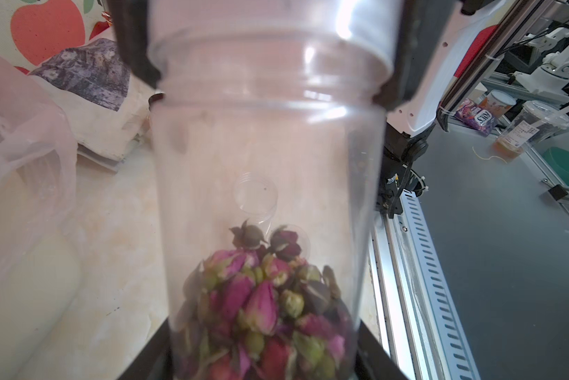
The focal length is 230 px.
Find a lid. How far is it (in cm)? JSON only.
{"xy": [503, 97], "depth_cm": 69.9}
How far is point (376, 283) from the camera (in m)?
0.367
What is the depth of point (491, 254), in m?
0.437
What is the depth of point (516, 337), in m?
0.351
